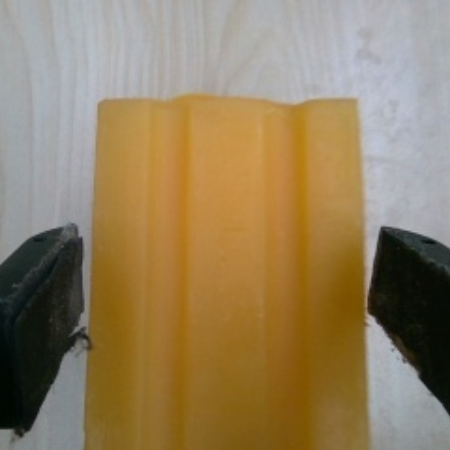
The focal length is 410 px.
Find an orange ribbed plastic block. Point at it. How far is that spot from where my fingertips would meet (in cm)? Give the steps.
Where the fingertips would meet: at (226, 252), depth: about 11.4 cm
Orange ribbed plastic block: at (225, 272), depth: about 10.3 cm
Forward = object depth - fingertip depth = 10.3 - 11.4 = -1.1 cm
Right of the fingertips: about -0.1 cm
Down from the fingertips: about 0.5 cm
Distance = sqrt(forward^2 + right^2 + down^2) = sqrt((-1.1)^2 + (-0.1)^2 + 0.5^2) = 1.2 cm
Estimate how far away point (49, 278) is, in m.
0.077
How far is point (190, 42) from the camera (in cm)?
20.4
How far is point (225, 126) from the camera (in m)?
0.108
